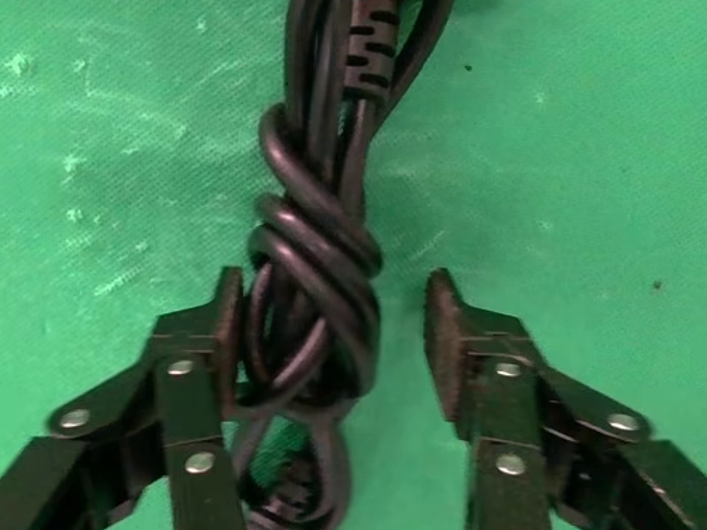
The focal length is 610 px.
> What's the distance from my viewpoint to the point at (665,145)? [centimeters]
18.0
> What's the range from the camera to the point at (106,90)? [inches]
6.4
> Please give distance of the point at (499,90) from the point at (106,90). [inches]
4.2
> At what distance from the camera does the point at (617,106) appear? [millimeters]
175
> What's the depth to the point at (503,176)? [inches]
7.0
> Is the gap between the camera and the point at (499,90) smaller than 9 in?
yep
